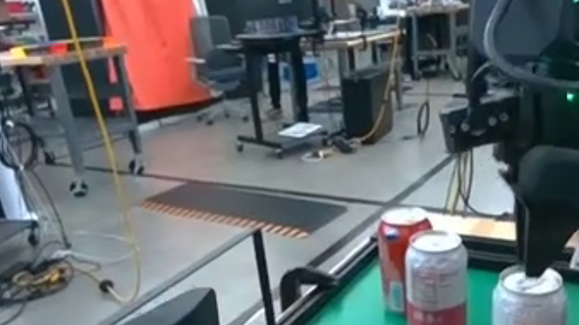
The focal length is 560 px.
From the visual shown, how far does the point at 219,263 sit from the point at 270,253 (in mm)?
264

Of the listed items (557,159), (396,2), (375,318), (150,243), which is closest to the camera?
(557,159)

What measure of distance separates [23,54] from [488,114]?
13.512ft

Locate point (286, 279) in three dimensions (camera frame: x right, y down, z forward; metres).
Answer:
(-0.003, 0.157, 0.742)

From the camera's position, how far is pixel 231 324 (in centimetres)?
229.6

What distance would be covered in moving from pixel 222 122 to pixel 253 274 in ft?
10.434

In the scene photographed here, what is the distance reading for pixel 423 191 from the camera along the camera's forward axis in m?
3.440

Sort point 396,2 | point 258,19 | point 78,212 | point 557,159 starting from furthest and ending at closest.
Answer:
1. point 396,2
2. point 258,19
3. point 78,212
4. point 557,159

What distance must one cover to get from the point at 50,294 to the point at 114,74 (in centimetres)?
256.7

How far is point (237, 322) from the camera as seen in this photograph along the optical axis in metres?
2.300

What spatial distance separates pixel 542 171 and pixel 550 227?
0.262 ft

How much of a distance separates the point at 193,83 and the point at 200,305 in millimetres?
5895

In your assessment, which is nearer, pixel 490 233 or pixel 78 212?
pixel 490 233

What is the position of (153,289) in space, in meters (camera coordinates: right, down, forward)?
(-0.627, 0.600, 2.670)

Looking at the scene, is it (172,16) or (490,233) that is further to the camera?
(172,16)

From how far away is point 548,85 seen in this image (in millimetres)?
339

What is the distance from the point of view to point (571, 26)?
31.8 cm

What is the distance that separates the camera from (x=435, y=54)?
5712 millimetres

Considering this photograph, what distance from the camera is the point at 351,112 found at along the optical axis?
4706mm

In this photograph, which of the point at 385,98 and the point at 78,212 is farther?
the point at 385,98

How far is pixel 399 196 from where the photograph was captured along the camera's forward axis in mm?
3385

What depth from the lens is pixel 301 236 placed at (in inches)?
119.46

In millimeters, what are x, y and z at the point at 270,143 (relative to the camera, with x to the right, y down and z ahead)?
(-138, -148, 4719)
